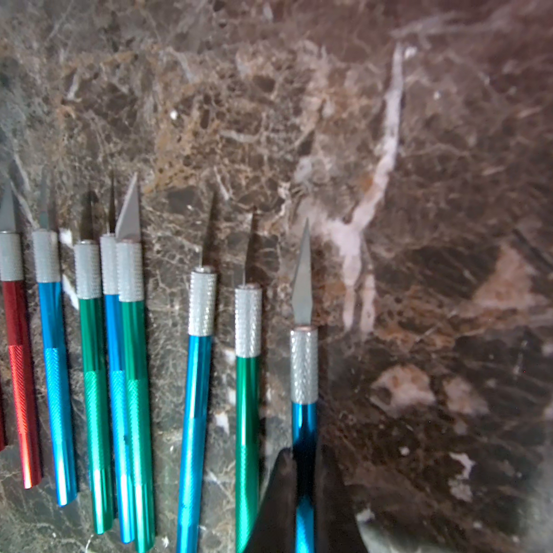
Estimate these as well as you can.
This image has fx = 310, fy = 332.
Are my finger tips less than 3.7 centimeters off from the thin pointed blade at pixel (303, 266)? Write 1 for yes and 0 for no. 0
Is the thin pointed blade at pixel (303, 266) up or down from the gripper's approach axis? up
